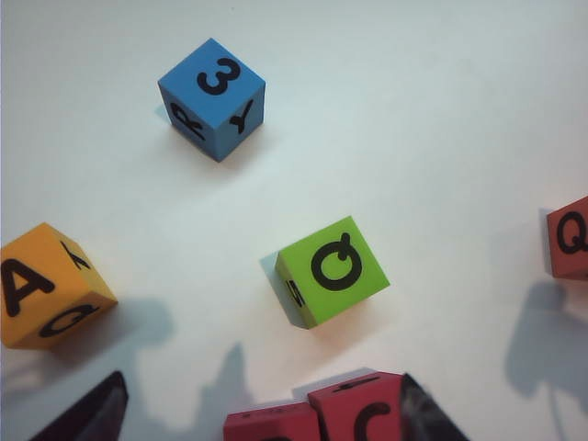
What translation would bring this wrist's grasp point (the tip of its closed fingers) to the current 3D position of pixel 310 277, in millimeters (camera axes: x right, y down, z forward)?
(15, -5, 153)

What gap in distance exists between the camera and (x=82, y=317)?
0.256 m

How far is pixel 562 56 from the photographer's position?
385mm

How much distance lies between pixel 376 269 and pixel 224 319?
0.109 metres

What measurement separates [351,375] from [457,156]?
0.631 ft

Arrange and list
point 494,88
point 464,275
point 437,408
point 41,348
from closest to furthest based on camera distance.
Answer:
point 437,408 → point 41,348 → point 464,275 → point 494,88

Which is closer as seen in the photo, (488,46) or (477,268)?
(477,268)

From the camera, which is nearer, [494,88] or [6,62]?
[6,62]

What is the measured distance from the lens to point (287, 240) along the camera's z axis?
0.304 m

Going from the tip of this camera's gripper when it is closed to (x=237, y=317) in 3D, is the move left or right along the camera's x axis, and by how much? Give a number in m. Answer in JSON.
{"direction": "left", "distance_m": 0.035}

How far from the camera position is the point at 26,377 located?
0.259 m

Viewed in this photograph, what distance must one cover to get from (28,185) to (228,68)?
0.162m

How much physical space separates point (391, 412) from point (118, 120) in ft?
0.900

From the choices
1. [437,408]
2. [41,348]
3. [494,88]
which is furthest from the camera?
[494,88]

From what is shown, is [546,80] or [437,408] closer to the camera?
[437,408]

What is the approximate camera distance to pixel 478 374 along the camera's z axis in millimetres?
293

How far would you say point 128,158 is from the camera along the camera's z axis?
0.308 m

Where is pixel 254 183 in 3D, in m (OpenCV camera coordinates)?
(-0.035, -0.029, 0.314)

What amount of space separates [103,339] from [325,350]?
0.146 m

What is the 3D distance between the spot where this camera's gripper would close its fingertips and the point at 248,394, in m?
0.193

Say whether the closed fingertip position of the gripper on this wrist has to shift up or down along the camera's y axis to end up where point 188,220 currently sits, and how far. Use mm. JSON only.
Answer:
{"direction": "up", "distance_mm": 39}

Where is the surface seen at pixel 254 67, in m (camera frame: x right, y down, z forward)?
(-0.039, -0.127, 0.343)

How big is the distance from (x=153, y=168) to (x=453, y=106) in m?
0.249

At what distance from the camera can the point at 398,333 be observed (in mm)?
294

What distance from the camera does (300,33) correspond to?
35.8cm

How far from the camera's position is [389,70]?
358 millimetres

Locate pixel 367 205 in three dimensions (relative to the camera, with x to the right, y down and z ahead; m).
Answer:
(0.050, -0.013, 0.320)
